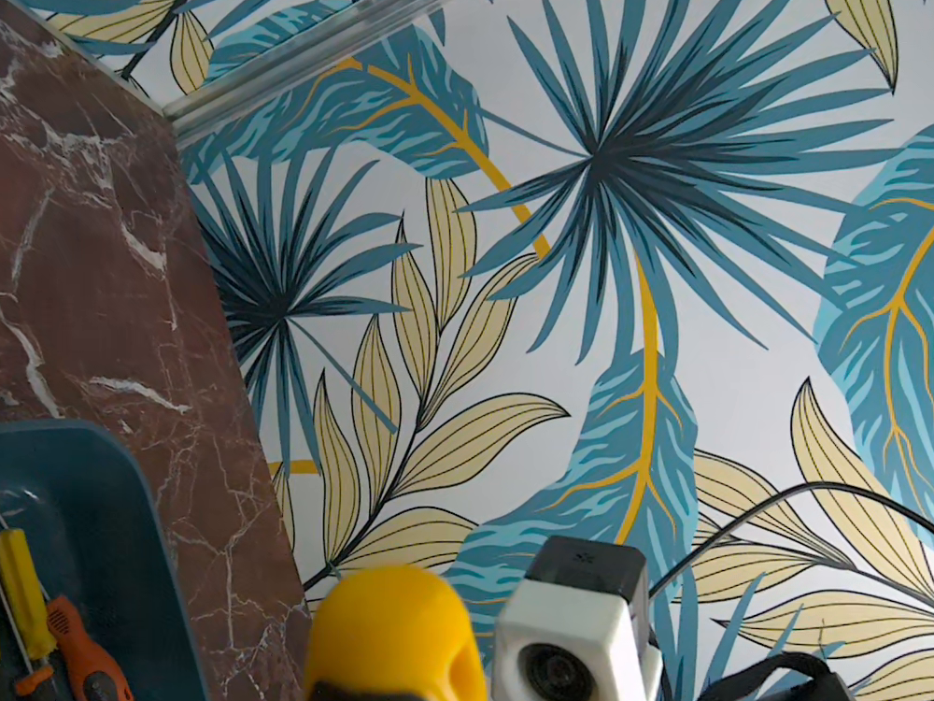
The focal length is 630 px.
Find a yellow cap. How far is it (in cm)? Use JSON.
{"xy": [391, 641], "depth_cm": 7.3}
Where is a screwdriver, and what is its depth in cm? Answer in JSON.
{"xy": [92, 672], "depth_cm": 36.8}
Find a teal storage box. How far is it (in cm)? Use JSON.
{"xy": [61, 478], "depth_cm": 38.8}
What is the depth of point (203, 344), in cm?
66.7
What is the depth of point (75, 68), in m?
0.604
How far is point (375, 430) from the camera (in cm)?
75.5
